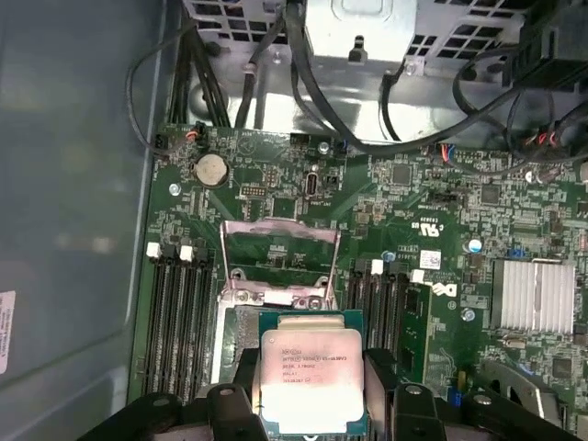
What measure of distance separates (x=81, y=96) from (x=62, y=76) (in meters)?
0.016

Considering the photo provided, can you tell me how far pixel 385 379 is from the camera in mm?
117

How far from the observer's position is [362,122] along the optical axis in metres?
0.253

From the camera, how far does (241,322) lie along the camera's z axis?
0.227 metres

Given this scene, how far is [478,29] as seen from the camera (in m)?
0.213

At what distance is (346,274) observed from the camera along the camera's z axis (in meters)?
0.233

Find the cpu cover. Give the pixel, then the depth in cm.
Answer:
(280, 261), 23.4 cm

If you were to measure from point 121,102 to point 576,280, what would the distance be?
29.4 cm

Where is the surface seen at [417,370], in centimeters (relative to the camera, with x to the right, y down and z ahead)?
(7.0, 8.1, 20.1)

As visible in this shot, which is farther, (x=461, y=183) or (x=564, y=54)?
(x=461, y=183)

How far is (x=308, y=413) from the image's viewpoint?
14.7 centimetres

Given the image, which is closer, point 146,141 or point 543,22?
point 543,22

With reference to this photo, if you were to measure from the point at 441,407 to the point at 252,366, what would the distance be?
0.064 metres

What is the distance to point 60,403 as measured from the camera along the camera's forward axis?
6.62 inches

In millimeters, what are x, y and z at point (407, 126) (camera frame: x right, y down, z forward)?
(80, -68, 251)

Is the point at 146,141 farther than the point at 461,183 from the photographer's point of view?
No

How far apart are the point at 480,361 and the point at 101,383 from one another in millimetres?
228

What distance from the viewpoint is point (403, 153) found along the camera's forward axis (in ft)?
0.780
